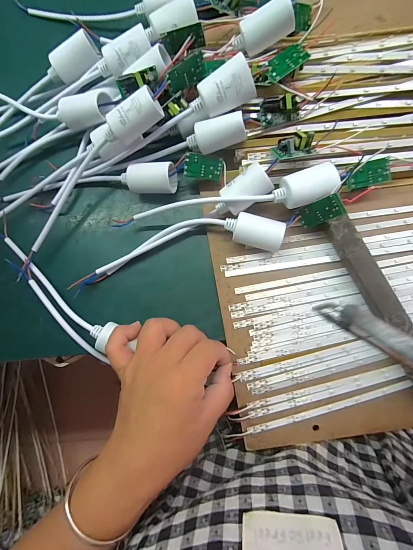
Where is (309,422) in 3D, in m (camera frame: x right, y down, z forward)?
(0.094, 0.135, 0.245)

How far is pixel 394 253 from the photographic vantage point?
0.829ft

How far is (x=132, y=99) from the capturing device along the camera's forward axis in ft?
0.709

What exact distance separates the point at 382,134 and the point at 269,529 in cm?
32.0

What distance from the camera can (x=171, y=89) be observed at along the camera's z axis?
234 mm

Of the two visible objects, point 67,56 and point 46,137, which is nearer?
point 67,56

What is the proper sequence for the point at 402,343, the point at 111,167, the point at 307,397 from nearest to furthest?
the point at 402,343, the point at 307,397, the point at 111,167

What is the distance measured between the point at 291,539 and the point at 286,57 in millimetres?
351

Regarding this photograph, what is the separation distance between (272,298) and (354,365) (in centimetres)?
9.6

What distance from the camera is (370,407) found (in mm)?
241

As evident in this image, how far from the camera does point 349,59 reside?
0.242 metres

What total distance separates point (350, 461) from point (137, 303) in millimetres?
241

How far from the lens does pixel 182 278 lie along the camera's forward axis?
0.881ft

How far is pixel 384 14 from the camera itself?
27.8 centimetres

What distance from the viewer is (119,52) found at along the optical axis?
23.7 cm

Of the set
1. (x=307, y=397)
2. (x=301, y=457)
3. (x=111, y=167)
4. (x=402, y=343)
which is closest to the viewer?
(x=402, y=343)

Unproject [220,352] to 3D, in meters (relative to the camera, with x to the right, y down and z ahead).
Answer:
(0.012, 0.066, 0.228)

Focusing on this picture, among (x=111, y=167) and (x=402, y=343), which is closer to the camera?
(x=402, y=343)

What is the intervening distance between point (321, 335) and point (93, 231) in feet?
0.818

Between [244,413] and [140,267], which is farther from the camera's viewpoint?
[140,267]

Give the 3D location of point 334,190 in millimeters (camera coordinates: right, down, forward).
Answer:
(105, -69, 219)

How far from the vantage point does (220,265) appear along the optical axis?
0.263 m

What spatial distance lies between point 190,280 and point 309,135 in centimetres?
17.0
